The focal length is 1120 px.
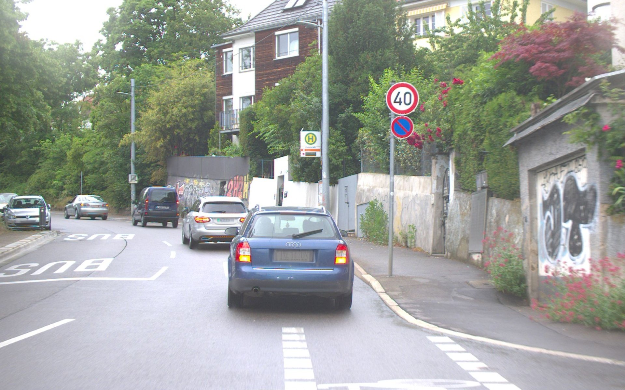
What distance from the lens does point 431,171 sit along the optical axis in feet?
95.3

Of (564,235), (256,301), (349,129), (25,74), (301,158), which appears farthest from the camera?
(301,158)

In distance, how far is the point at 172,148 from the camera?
2656 inches

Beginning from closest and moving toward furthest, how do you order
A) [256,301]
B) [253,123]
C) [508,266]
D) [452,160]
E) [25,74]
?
[256,301] → [508,266] → [452,160] → [25,74] → [253,123]

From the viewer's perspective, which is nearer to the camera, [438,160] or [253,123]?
[438,160]

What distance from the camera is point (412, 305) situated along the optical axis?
16.3 m

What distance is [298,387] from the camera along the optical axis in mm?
8781

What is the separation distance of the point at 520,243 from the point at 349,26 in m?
21.7

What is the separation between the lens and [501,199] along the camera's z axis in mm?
21484

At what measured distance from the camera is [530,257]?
18.2m

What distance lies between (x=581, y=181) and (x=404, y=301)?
3148mm

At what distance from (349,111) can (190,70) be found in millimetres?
31443

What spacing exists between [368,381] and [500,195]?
1328 cm

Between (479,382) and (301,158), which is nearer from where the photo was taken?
(479,382)

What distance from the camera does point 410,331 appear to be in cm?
1316

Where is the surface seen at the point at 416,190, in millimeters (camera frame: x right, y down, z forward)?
(2858, -19, 30015)

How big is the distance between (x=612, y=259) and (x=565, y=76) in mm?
7823

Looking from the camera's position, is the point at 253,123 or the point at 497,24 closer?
the point at 497,24

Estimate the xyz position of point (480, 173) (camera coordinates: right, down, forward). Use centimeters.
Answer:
(365, -37, 2394)

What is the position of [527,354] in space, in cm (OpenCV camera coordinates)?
(213, 159, 1093)

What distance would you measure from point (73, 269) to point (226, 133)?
43469mm

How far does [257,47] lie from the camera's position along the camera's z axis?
6599 centimetres

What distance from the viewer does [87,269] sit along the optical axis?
22.8 metres
